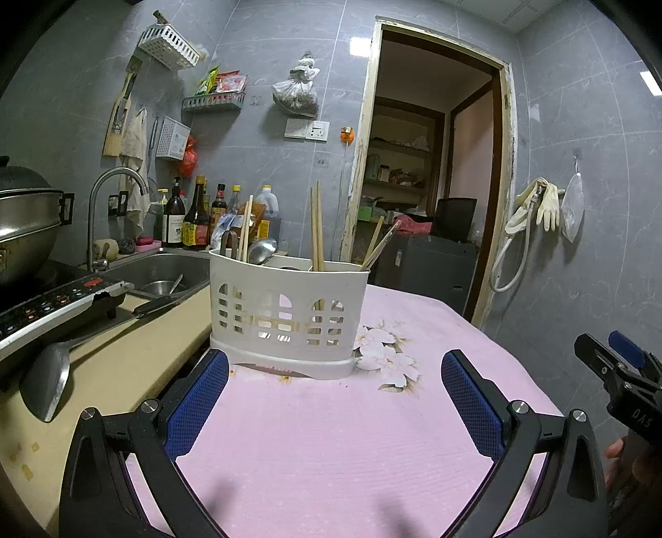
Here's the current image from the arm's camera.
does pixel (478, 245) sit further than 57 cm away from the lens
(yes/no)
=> yes
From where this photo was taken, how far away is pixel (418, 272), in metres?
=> approx. 1.349 m
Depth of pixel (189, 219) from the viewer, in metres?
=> approx. 0.746 m
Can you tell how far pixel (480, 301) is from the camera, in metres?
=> approx. 1.068 m
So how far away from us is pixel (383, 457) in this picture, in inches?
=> approx. 6.7 in
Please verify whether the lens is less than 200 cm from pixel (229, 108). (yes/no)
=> yes
